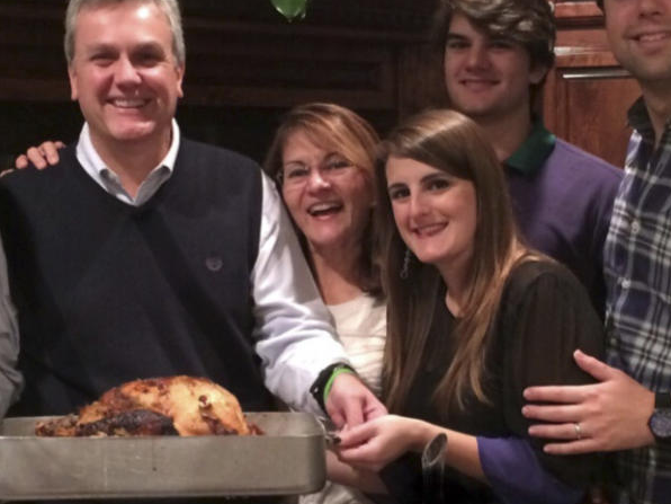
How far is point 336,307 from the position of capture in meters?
2.00

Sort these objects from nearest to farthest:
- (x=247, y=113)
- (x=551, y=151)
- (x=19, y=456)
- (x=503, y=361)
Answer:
(x=19, y=456) → (x=503, y=361) → (x=551, y=151) → (x=247, y=113)

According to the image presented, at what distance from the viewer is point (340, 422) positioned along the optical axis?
1.67 meters

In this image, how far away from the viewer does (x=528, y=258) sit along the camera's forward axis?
5.46ft

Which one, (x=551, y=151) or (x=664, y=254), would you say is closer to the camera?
(x=664, y=254)

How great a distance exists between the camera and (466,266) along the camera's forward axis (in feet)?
5.63

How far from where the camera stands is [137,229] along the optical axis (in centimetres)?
179

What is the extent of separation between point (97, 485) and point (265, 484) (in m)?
0.21

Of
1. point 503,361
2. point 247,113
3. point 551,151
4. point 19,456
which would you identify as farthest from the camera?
point 247,113

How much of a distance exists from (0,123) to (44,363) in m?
1.23

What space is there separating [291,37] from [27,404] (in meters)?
1.67

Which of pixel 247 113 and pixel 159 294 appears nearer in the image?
pixel 159 294

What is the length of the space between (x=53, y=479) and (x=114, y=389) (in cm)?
24

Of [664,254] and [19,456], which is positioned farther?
[664,254]

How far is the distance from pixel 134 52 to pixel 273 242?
402 mm

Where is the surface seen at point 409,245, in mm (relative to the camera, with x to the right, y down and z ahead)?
(118, -11, 1743)

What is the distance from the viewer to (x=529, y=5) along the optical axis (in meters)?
2.22

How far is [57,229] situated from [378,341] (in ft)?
1.95

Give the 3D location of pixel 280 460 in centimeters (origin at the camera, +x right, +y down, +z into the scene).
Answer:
(-7, 27, 139)

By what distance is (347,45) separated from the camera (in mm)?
3282

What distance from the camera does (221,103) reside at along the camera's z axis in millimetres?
3082

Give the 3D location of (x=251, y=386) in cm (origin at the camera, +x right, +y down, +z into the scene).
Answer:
(-14, 23, 185)

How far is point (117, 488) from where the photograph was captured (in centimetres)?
136
